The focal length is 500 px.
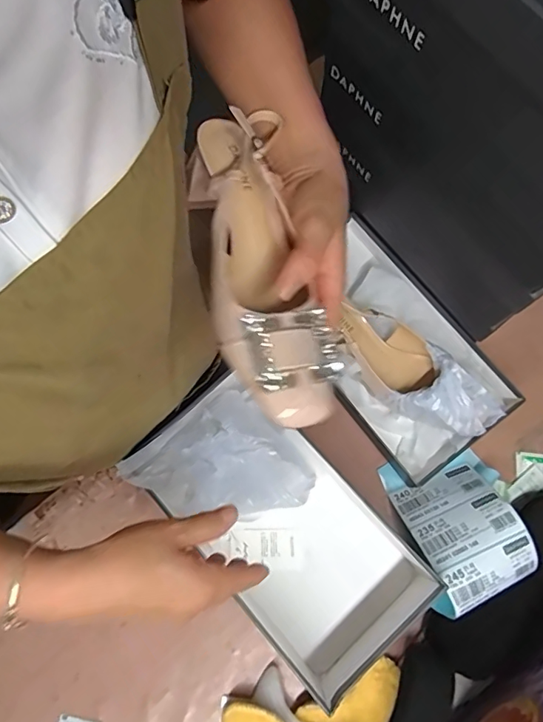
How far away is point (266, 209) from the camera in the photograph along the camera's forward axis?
1.231 ft

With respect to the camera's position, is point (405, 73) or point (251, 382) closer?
point (251, 382)

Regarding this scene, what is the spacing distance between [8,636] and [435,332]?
1.935ft

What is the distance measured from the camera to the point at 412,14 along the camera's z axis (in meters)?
0.35

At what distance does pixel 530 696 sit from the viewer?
0.46 metres

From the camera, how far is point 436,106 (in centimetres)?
38.7

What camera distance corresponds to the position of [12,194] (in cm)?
21.5

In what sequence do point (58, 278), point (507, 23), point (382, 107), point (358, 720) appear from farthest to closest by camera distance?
point (358, 720) > point (382, 107) > point (507, 23) > point (58, 278)

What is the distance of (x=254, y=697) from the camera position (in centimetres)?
51.2

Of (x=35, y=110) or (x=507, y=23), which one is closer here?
(x=35, y=110)

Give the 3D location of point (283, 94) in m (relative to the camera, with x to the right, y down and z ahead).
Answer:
(0.009, -0.197, 0.362)

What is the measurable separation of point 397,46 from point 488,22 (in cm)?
9.1

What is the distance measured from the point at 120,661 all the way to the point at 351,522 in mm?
287

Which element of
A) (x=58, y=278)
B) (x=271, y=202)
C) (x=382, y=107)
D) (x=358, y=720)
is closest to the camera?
(x=58, y=278)

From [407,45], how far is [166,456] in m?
0.41

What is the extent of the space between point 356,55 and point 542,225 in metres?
0.22

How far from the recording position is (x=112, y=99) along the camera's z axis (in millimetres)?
227

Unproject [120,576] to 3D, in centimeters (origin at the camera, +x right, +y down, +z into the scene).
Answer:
(-9.6, 13.7, 31.7)

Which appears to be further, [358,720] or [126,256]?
[358,720]

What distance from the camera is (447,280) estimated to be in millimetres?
536

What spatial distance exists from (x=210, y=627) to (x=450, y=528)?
0.28m

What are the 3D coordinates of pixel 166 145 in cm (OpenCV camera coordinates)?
(-5.6, -11.5, 26.2)

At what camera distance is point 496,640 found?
528 millimetres
